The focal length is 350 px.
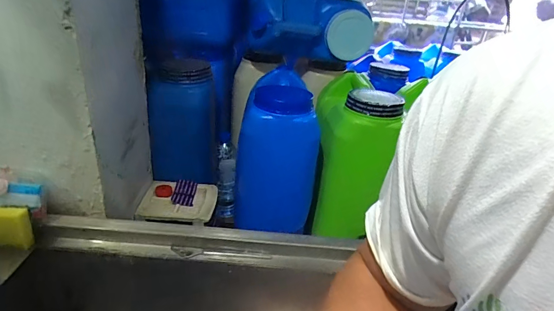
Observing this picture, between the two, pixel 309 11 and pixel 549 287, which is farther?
pixel 309 11

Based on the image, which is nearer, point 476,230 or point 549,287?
point 549,287

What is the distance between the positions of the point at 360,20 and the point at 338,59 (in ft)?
0.405

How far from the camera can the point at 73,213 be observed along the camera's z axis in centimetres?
63.3

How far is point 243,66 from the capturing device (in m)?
1.086

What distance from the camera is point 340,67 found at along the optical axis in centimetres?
108.5

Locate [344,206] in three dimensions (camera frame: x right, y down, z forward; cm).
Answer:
(18.0, 13.7, 92.9)

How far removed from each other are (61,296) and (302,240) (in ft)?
1.451

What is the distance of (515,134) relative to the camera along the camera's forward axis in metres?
0.193

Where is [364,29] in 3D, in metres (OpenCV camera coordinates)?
(0.261, -0.374, 1.033)

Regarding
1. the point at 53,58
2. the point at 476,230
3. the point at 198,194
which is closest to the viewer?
the point at 476,230

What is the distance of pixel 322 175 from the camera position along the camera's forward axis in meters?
0.840

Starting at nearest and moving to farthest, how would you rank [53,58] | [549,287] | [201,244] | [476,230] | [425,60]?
[549,287] → [476,230] → [53,58] → [201,244] → [425,60]

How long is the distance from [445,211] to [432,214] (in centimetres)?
1.6

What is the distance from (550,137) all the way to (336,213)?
768 mm

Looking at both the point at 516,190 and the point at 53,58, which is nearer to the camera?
the point at 516,190

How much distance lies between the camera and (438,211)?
9.22 inches

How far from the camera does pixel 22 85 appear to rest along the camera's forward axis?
52.9 centimetres

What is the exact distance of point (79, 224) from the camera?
1.946 feet

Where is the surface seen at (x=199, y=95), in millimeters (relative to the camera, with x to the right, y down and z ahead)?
(-209, -163, 939)

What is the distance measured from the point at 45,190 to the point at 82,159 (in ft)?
0.276

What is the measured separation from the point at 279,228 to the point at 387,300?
56.4cm

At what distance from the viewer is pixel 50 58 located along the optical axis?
1.672 feet
